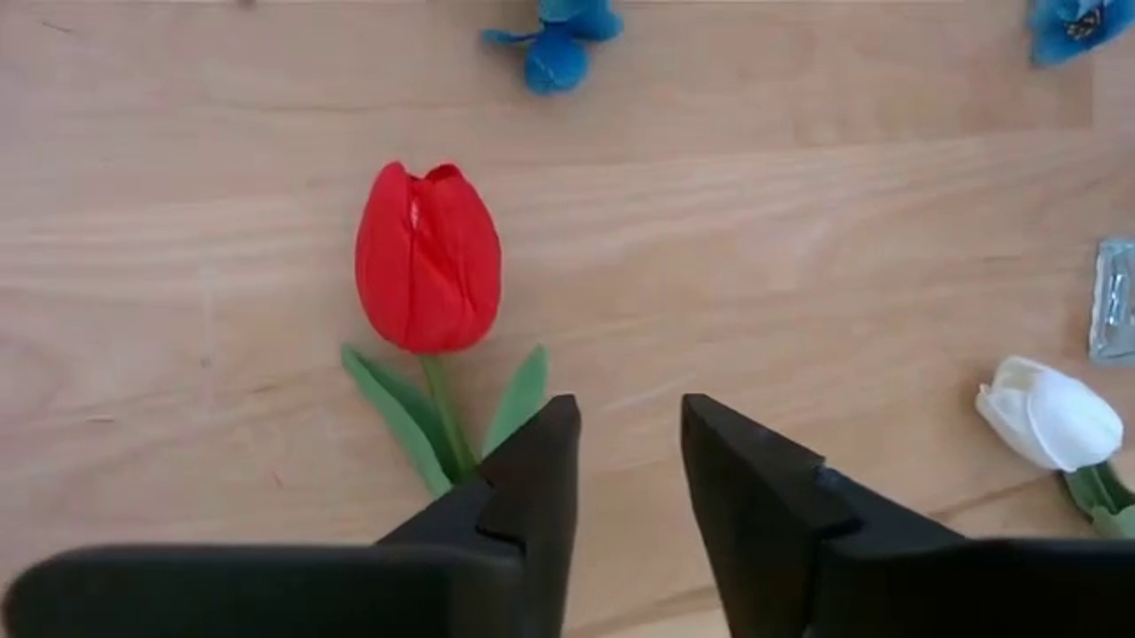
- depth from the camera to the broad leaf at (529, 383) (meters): 0.163
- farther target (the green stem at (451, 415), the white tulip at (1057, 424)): white tulip
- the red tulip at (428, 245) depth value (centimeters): 13.2
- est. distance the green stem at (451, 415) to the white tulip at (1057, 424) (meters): 0.210
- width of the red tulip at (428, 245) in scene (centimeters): 3.3
